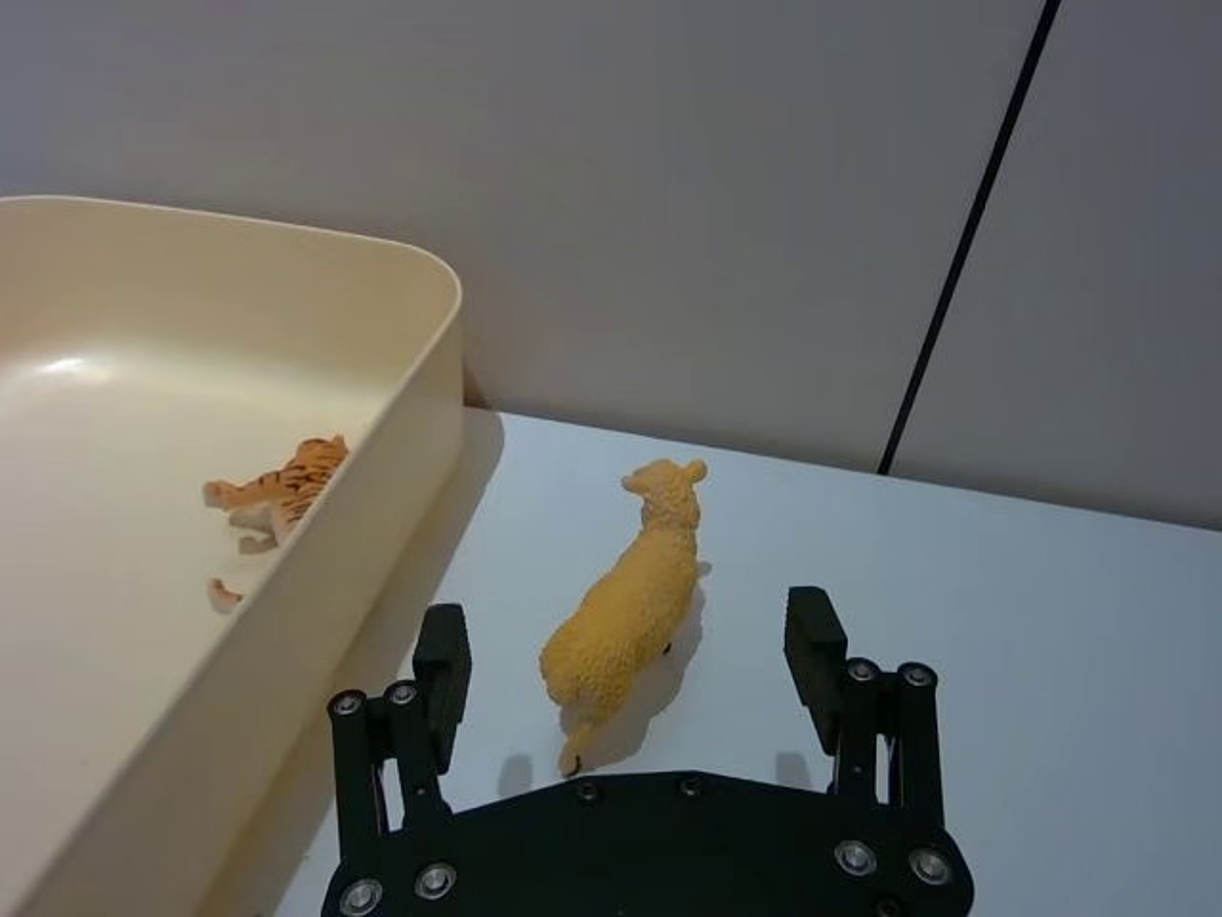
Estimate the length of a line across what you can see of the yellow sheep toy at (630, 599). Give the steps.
True size ≈ 9.7 cm
Edge pixels: (565, 738), (696, 460)
Size in pixels = √((696 − 565)² + (738 − 460)²) = 307 px
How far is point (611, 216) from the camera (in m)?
0.282
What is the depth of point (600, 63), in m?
0.246
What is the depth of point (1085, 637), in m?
0.266
